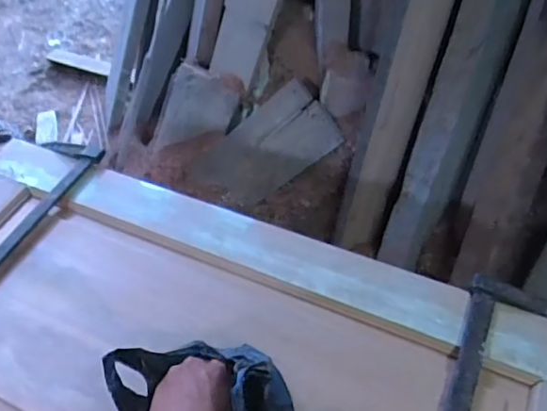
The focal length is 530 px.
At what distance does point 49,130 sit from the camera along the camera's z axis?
1.977 m

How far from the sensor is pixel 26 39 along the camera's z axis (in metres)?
2.395

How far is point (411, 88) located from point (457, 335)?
0.600 m

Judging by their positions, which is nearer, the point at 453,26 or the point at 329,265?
the point at 329,265

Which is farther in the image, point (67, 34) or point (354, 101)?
point (67, 34)

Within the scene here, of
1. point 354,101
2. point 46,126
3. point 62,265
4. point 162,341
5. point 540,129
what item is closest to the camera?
point 162,341

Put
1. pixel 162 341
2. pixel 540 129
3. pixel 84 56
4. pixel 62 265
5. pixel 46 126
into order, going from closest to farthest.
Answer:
1. pixel 162 341
2. pixel 62 265
3. pixel 540 129
4. pixel 46 126
5. pixel 84 56

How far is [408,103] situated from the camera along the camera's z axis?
1.181 metres

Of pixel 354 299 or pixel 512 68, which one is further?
pixel 512 68

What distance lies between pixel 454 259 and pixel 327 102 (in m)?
0.472

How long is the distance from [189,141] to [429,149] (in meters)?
0.620

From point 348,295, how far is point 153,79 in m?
1.138

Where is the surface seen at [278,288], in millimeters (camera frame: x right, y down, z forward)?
(7, 127, 807)

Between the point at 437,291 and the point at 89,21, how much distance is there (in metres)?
2.259

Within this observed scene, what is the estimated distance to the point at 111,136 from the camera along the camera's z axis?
1842mm

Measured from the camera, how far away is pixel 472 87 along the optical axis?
1.069 metres

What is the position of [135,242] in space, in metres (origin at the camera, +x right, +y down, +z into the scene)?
(-0.234, 0.063, 0.878)

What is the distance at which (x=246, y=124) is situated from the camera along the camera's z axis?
1365mm

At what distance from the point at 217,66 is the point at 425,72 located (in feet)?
1.751

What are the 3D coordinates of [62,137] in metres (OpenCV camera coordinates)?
(-0.792, -0.256, 1.936)

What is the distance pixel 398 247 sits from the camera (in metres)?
1.260

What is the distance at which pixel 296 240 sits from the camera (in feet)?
2.807

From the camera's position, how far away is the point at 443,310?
778 mm
